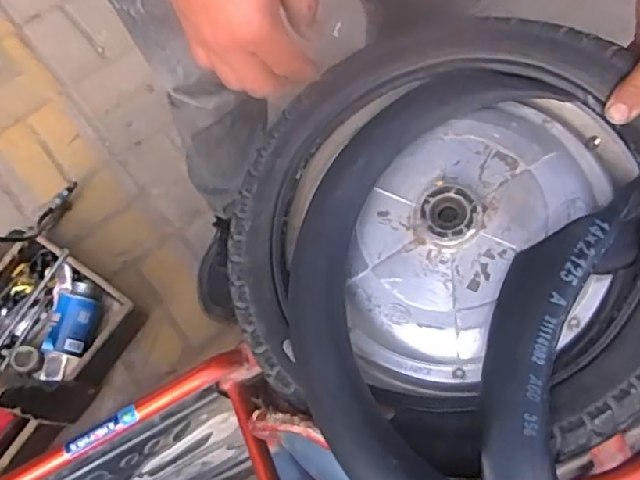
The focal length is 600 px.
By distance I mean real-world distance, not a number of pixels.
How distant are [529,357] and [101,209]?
92.5 cm

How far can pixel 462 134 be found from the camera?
0.447 m

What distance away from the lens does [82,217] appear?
109.7 centimetres

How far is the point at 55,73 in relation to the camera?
1.219 meters

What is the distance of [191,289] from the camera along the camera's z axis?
1049 mm

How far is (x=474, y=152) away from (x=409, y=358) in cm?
15.6

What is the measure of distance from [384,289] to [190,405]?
0.267m

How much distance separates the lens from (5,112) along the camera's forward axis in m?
1.186

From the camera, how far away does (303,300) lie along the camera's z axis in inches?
15.75

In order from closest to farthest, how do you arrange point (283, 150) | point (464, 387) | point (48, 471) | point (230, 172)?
point (464, 387) → point (283, 150) → point (48, 471) → point (230, 172)

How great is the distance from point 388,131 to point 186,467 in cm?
48.2

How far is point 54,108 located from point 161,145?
24.6 centimetres

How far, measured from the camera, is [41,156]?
1154 mm

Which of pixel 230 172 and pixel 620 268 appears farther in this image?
pixel 230 172

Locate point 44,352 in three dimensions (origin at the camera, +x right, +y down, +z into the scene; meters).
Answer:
(-0.430, 0.175, 0.937)

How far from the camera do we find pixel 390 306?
0.417m

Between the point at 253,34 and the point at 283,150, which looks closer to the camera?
the point at 253,34

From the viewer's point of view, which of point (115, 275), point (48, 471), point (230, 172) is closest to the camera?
point (48, 471)

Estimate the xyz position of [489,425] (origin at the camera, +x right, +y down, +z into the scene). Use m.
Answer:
(0.094, 0.103, 0.338)

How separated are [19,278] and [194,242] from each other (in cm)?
29.0

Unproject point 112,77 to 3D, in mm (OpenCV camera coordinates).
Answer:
(-414, -324, 1204)

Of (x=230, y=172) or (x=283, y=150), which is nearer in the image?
(x=283, y=150)

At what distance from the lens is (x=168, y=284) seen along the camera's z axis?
1050mm
